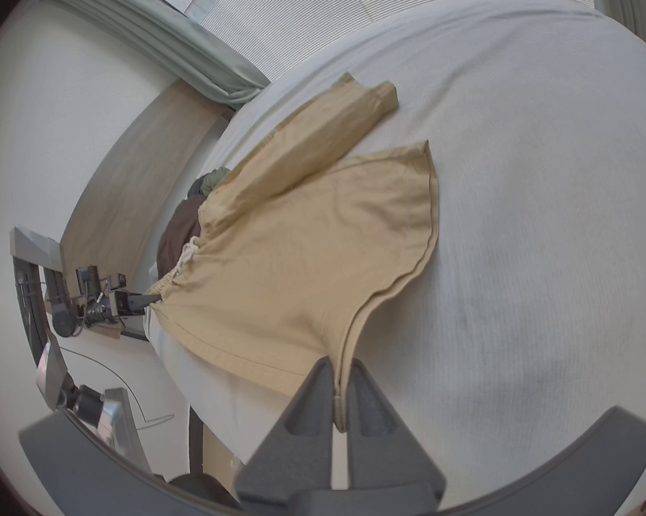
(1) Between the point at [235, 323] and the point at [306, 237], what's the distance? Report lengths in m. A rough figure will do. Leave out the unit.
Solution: 0.12
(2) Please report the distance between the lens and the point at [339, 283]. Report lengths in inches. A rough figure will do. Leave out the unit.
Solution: 6
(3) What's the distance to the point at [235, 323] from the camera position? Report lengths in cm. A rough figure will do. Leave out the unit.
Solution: 21
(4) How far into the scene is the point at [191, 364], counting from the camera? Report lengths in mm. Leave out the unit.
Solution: 301
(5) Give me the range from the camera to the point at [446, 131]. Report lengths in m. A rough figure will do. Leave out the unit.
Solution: 0.15
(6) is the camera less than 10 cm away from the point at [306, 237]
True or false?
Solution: false
